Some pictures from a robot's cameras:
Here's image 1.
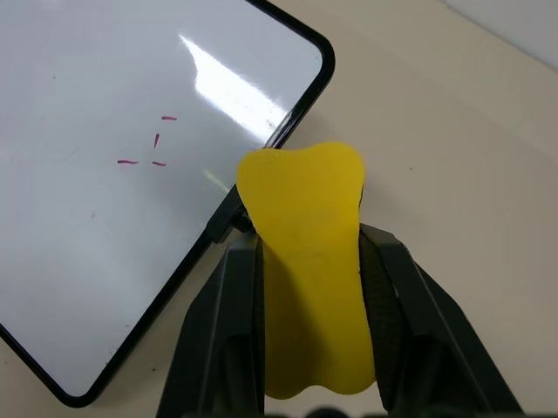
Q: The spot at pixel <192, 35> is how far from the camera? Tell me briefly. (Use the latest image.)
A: Approximately 15.7 cm.
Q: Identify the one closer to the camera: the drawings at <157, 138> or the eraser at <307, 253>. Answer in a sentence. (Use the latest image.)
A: The eraser is in front.
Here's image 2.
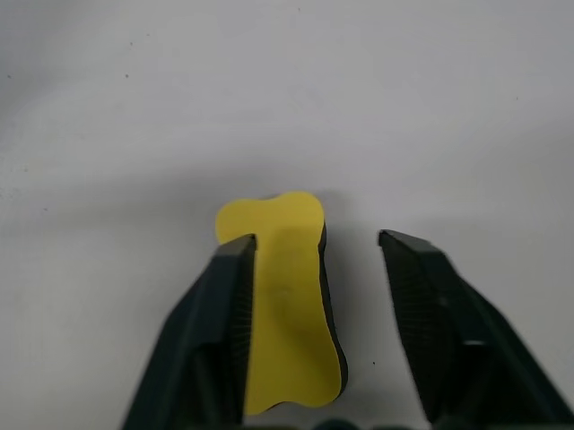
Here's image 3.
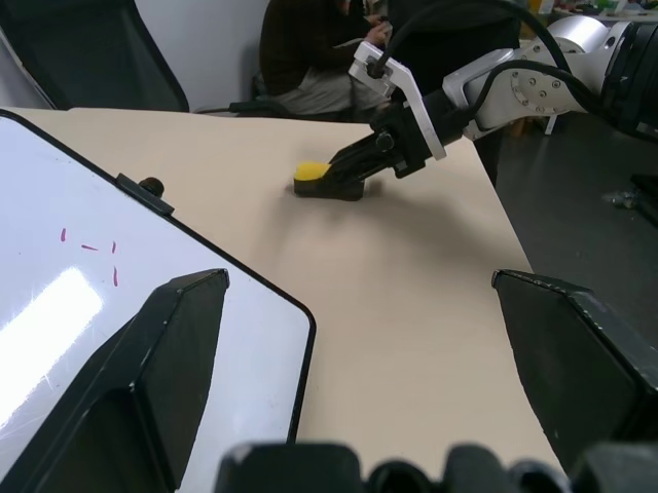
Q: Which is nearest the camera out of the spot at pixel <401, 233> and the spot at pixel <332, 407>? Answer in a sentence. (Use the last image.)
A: It's the spot at pixel <332, 407>.
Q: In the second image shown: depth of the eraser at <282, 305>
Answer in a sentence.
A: I'd estimate 10.8 cm.
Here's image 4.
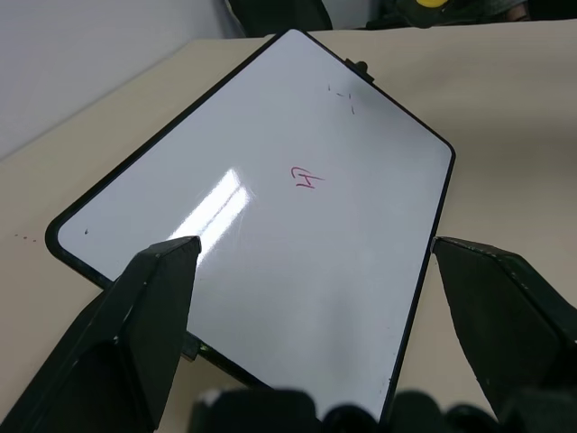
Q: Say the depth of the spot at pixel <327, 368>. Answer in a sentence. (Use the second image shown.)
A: The depth is 10.0 cm.
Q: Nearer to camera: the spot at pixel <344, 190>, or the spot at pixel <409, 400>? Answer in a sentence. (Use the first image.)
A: The spot at pixel <409, 400> is closer.
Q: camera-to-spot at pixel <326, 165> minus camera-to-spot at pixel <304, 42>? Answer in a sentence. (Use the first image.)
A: That's about -5.0 cm.
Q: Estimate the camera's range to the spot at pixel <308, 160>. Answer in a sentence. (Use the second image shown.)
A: I'd estimate 14.4 cm.
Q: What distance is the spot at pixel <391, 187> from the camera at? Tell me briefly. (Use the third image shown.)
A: Roughly 42.2 cm.
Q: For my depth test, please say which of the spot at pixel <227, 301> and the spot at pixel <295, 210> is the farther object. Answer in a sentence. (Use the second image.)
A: The spot at pixel <295, 210> is further.
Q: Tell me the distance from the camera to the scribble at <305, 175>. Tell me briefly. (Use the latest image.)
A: About 24.4 cm.
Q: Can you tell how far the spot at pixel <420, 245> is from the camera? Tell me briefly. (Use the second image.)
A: Somewhere near 8.3 cm.
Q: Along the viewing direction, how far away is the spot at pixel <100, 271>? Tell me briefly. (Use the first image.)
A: Roughly 16.0 cm from the viewpoint.
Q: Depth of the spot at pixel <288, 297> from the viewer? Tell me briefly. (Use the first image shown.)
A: Maybe 8.9 cm.
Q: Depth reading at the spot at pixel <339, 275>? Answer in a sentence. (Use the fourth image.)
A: I'd estimate 21.8 cm.
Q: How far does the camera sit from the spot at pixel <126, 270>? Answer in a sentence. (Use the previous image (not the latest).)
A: The spot at pixel <126, 270> sits about 18.3 cm away.
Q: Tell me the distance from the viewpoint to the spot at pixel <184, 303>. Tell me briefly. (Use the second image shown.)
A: Maybe 7.0 cm.
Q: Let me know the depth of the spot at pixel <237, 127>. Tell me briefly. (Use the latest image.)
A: Around 24.0 cm.
